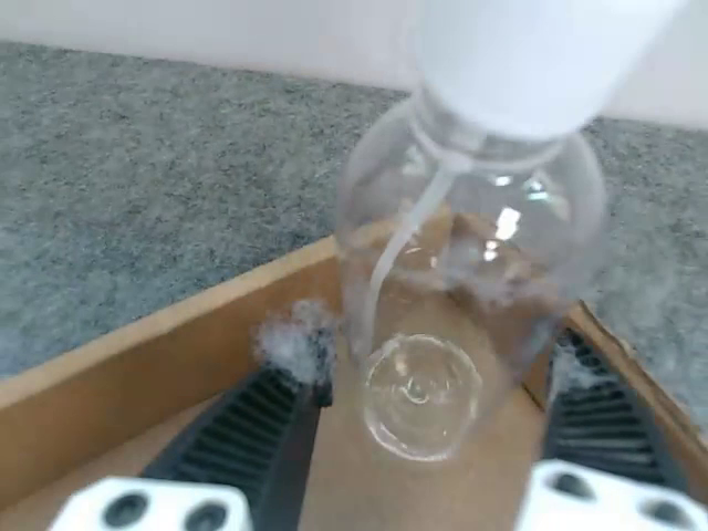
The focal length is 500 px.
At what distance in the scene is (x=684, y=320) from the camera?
15.7 cm

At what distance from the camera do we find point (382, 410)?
140 millimetres

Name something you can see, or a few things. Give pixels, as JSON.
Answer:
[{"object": "capped bottle", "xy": [476, 253]}]

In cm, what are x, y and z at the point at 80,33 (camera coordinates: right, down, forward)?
(-13.7, -11.6, 25.1)

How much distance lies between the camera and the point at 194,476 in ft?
0.276

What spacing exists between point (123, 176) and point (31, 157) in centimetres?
4.4

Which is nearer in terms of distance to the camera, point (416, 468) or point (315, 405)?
point (315, 405)

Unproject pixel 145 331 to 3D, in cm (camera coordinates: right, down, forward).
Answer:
(-4.7, 1.5, 11.4)

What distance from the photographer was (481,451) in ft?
0.448

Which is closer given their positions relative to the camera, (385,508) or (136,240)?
(385,508)

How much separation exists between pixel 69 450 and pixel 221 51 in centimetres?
18.5

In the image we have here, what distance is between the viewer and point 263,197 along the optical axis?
193mm

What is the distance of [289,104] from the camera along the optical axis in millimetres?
223

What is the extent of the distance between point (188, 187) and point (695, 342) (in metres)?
0.184

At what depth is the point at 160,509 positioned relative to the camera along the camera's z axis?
71 millimetres

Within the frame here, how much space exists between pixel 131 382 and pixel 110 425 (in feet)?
0.058

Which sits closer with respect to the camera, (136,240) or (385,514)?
(385,514)

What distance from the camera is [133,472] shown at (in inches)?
5.32
